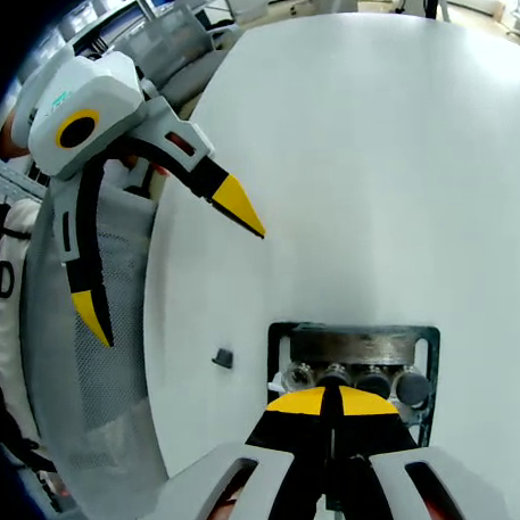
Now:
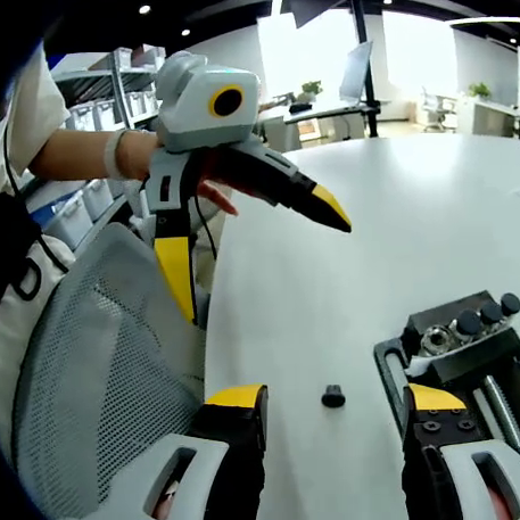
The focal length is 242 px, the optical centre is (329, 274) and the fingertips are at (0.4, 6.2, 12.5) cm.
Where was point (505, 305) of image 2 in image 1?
[400, 390]
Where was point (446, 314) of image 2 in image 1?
[330, 351]
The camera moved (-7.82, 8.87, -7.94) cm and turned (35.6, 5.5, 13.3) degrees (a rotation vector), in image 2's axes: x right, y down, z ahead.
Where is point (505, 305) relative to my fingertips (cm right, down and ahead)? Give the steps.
In image 1: (400, 390)
Lens distortion: large, but it has little effect on this depth
With the camera's turn undone = (400, 390) rotated by (-35.6, -5.5, -13.3) degrees = (487, 650)
Shift in y = 650 − 305 = 345 px
Pixels from centre = 650 − 274 = 376 px
Depth = (focal length × move down − pixels from centre × move ahead) ÷ shift = (242 × 8.87 − 376 × (-7.94)) ÷ 345 = (2146.54 − (-2985.44)) ÷ 345 = 5131.98 ÷ 345 = 14.9 cm
Right of the camera ≈ 13.5 cm
Down from the camera ≈ 2.4 cm
Offset = (right, down, depth) − fingertips = (13.5, 2.4, 14.9) − (0.4, 6.2, 12.5) = (13.1, -3.8, 2.4) cm
Between the fingers? no
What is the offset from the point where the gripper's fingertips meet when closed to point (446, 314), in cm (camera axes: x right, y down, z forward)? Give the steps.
In image 1: (330, 351)
Lens distortion: large, but it has little effect on this depth
With the camera's turn undone = (330, 351) rotated by (-35.6, -5.5, -13.3) degrees = (353, 595)
Shift in y = 595 − 314 = 281 px
Pixels from centre = 595 − 274 = 321 px
Depth = (focal length × move down − pixels from centre × move ahead) ÷ shift = (242 × 8.87 − 321 × (-7.94)) ÷ 281 = (2146.54 − (-2548.74)) ÷ 281 = 4695.28 ÷ 281 = 16.7 cm
Right of the camera ≈ 8.9 cm
Down from the camera ≈ 3.0 cm
Offset = (right, down, depth) − fingertips = (8.9, 3.0, 16.7) − (0.4, 6.2, 12.5) = (8.5, -3.2, 4.2) cm
Between the fingers? no
